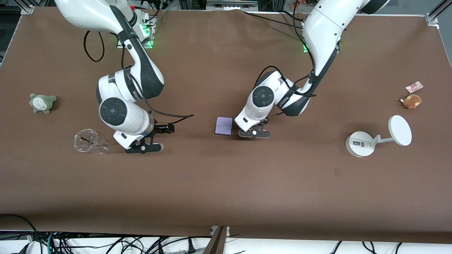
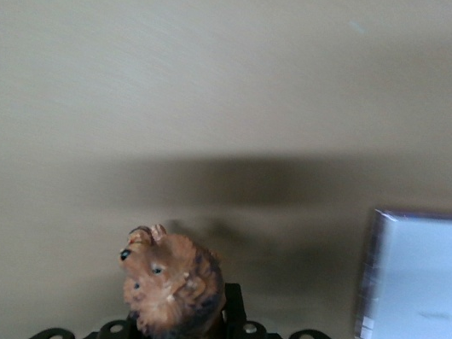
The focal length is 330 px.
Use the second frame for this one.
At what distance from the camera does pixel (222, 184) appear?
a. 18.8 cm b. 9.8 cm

a

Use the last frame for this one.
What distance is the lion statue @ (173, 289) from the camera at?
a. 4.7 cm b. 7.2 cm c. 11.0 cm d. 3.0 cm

c

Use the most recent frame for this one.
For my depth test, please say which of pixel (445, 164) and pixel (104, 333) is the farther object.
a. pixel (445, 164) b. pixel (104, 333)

a

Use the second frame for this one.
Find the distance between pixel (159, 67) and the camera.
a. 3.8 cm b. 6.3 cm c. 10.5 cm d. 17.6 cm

d

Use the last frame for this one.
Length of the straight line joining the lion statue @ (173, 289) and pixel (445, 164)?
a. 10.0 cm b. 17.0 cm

b

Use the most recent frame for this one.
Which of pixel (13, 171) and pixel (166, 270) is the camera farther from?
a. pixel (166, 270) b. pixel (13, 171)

b

